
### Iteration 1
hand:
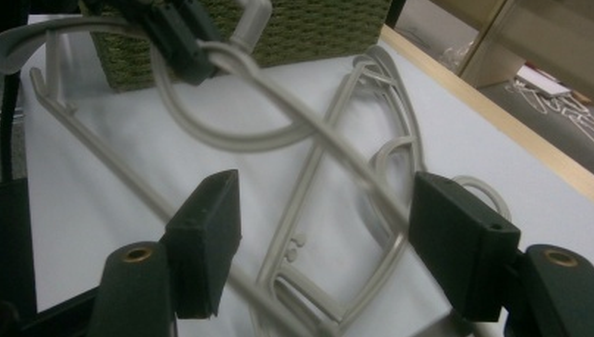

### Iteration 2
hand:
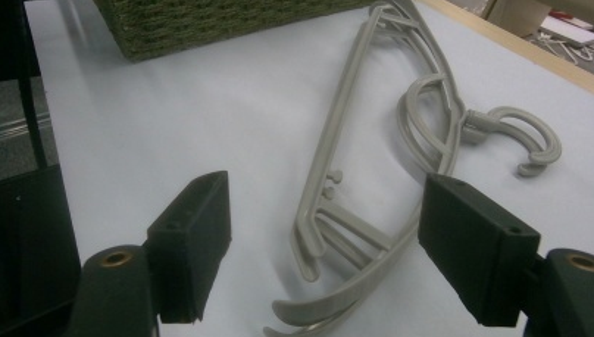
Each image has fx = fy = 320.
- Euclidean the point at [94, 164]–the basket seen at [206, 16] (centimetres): 19.7
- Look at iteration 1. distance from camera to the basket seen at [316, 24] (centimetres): 41.3
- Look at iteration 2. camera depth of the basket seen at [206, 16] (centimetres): 34.6
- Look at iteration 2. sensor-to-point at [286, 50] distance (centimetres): 37.0
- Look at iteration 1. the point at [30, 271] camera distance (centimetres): 21.3
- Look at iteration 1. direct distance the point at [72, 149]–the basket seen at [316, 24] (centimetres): 31.0
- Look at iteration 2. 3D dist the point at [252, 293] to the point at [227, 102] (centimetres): 18.2
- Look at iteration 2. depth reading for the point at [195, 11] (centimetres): 33.4
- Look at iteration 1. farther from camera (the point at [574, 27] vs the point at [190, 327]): point at [574, 27]
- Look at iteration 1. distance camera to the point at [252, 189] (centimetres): 28.6
